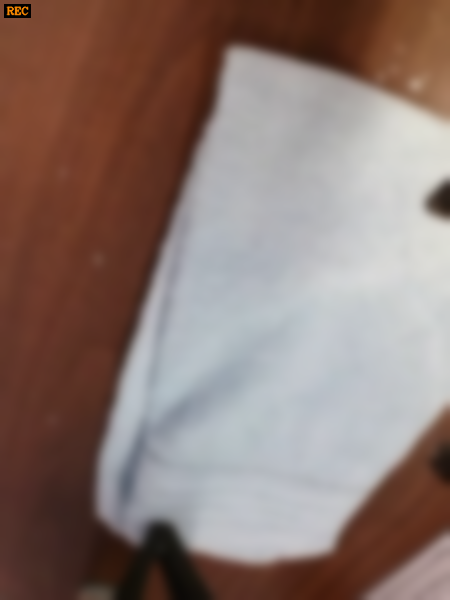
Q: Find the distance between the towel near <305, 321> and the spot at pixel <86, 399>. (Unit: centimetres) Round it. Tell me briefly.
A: roughly 14 centimeters
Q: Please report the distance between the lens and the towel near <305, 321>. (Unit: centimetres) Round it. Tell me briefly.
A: 21 centimeters.
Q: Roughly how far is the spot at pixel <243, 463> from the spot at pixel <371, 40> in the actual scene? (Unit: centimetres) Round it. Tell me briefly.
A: Looks like 22 centimeters.
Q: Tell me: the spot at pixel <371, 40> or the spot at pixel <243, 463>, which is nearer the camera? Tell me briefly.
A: The spot at pixel <371, 40> is the nearer one.
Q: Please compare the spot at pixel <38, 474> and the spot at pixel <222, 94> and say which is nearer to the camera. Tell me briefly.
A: That's the spot at pixel <222, 94>.
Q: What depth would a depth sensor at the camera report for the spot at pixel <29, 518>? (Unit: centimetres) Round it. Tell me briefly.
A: Its depth is about 33 centimeters.
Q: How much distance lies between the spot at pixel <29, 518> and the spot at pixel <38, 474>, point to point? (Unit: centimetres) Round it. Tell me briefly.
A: ~7 centimeters
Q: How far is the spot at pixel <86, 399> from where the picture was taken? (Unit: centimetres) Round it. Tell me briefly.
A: Roughly 27 centimeters.
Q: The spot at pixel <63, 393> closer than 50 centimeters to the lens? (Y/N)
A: Y
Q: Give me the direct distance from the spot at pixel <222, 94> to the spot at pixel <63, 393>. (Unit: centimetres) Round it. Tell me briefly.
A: Around 20 centimeters, point to point.
